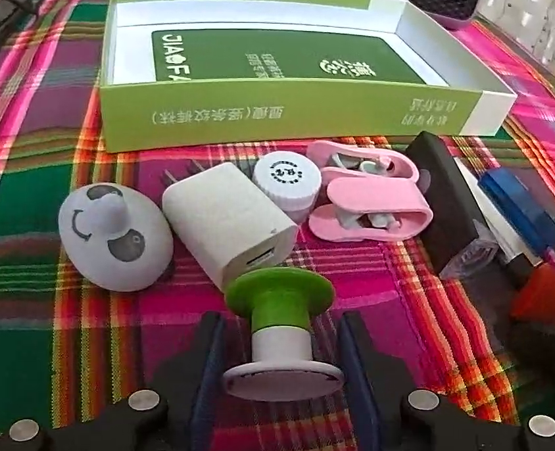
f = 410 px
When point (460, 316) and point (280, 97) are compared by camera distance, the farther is point (280, 97).
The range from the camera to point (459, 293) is 6.1 inches.
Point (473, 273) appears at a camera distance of 6.4 inches.
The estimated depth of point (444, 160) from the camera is 6.6 inches.
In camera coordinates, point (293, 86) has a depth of 6.7 inches.
